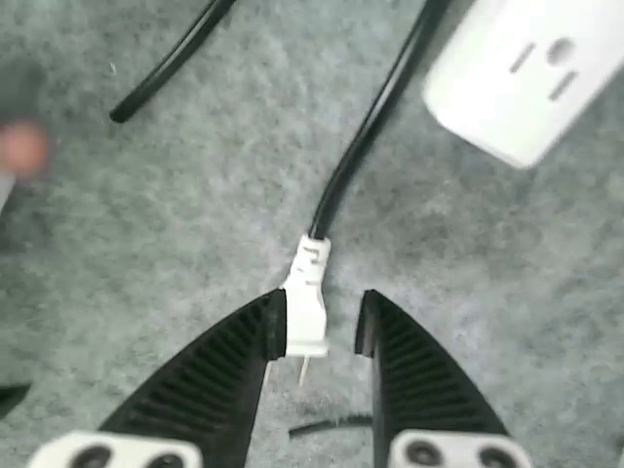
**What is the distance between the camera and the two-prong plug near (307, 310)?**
0.149 m

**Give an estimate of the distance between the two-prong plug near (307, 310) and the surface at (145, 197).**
0.063 m

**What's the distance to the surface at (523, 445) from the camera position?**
0.180 m

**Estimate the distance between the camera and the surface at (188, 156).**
0.128 m

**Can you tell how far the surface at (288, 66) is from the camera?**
0.116 m

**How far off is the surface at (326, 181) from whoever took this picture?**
0.130 m

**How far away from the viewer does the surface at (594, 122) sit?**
0.122 m

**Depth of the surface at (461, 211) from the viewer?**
0.134 m

